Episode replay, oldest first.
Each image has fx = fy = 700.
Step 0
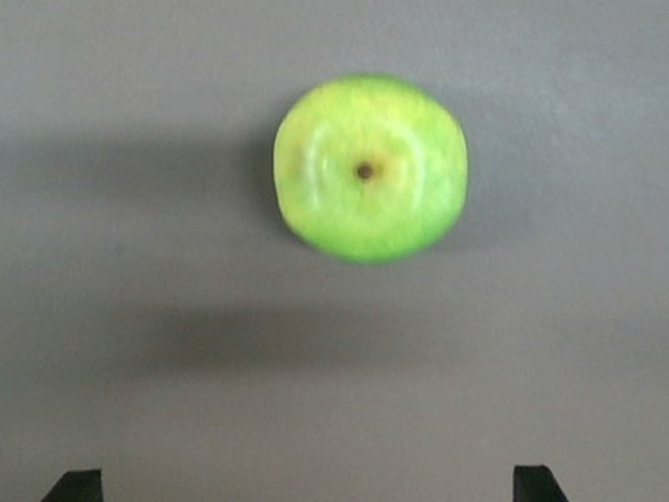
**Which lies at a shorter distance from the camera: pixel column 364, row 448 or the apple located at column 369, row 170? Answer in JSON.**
{"answer": "apple located at column 369, row 170"}

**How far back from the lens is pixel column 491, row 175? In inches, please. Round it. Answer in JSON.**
{"answer_in": 13}

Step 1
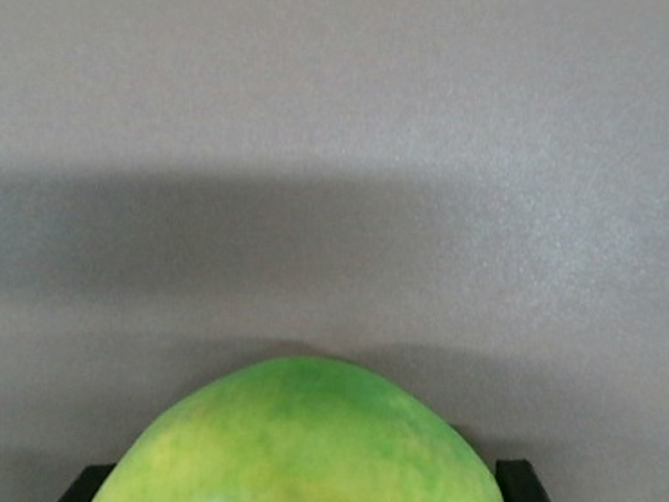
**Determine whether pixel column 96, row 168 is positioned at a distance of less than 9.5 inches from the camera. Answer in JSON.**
{"answer": true}

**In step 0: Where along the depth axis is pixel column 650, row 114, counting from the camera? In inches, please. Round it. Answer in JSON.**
{"answer_in": 13}

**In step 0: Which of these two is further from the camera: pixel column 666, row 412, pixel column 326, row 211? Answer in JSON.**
{"answer": "pixel column 666, row 412"}

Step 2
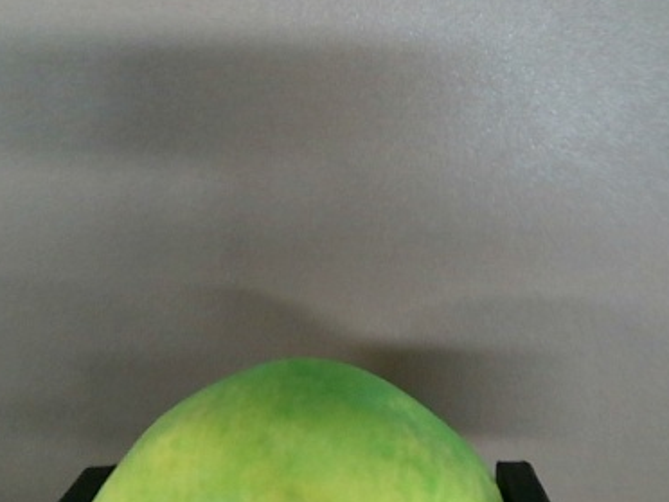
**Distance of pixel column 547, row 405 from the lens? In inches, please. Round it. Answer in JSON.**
{"answer_in": 8}

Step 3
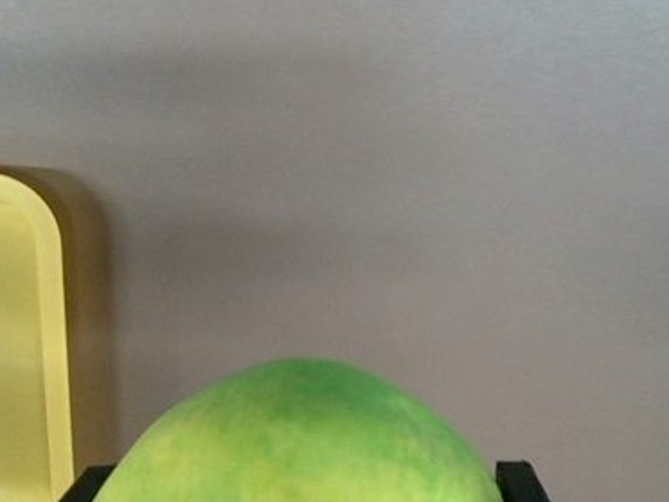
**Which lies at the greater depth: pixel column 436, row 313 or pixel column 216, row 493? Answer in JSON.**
{"answer": "pixel column 436, row 313"}

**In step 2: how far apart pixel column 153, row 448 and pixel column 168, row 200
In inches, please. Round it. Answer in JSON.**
{"answer_in": 4}

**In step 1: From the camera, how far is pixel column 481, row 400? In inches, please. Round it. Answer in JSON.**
{"answer_in": 7}

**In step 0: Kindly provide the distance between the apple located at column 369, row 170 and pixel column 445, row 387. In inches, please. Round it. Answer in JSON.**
{"answer_in": 5}

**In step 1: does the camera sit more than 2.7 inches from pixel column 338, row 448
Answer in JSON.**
{"answer": true}

